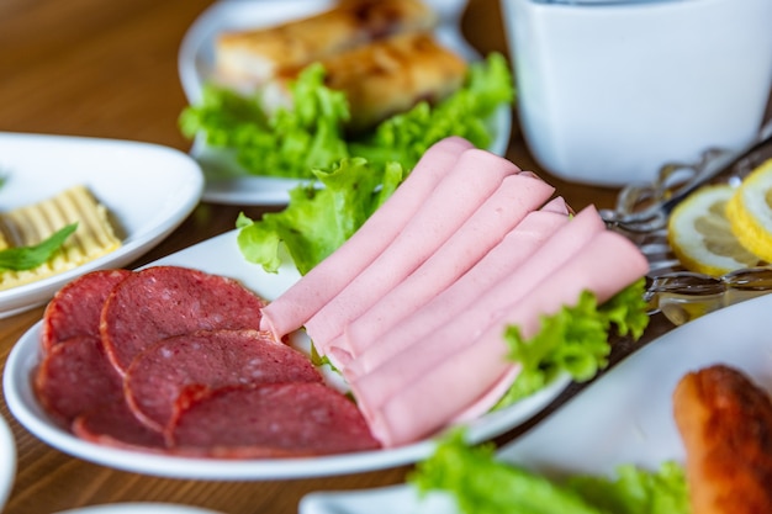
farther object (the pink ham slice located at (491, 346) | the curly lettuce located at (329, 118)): The curly lettuce.
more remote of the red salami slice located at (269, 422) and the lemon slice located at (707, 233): The lemon slice.
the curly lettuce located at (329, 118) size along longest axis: 14.4 cm.
